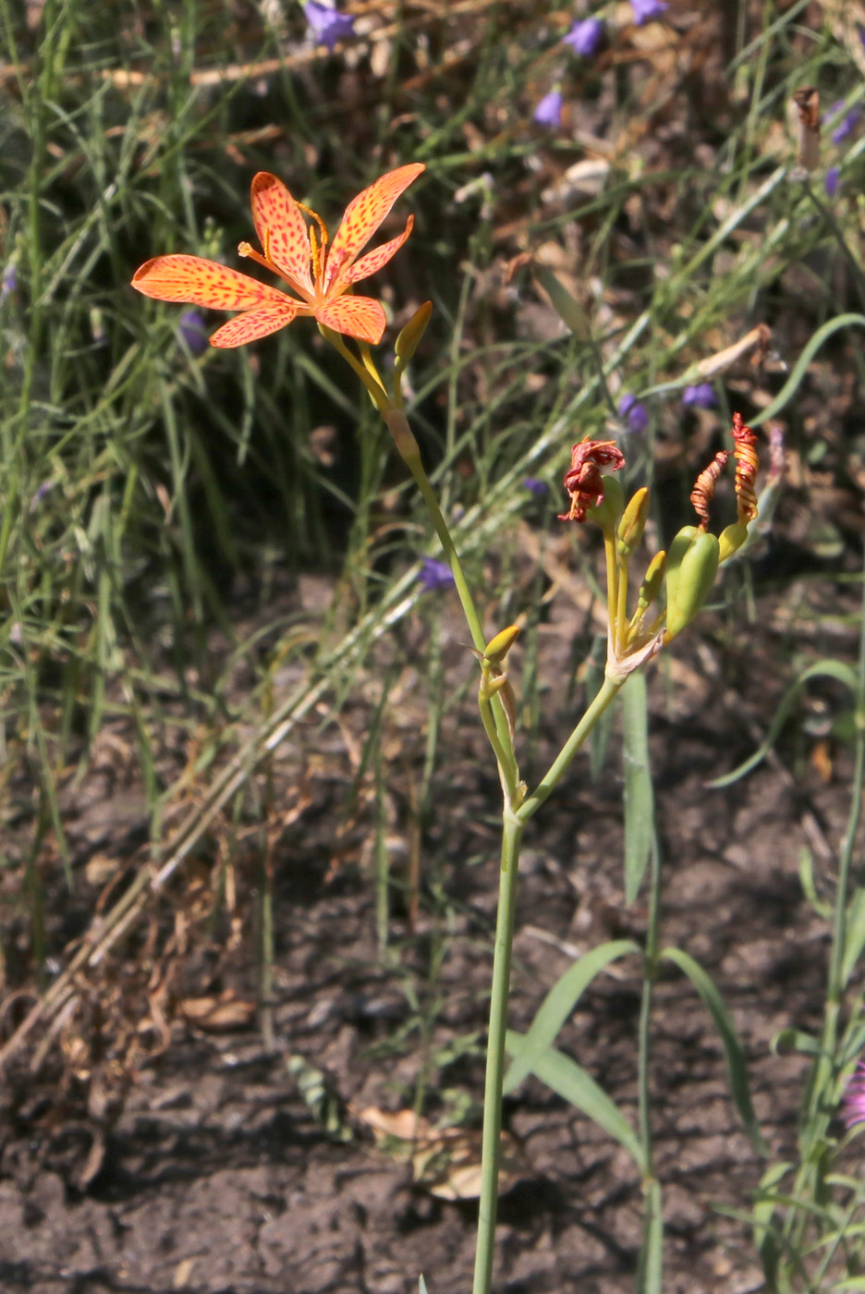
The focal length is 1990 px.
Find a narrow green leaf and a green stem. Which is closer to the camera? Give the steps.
Narrow green leaf: at (635, 787), depth ≈ 48.6 cm
Green stem: at (459, 579), depth ≈ 36.2 cm
Comparison: 36.2 < 48.6
Closer to the camera: green stem
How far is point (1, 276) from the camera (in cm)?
59.7
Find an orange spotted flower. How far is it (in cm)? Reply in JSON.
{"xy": [292, 265], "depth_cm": 39.9}
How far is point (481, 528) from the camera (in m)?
0.642
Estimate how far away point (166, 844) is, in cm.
63.9
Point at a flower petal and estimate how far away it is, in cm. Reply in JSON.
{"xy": [201, 284], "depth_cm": 37.7}
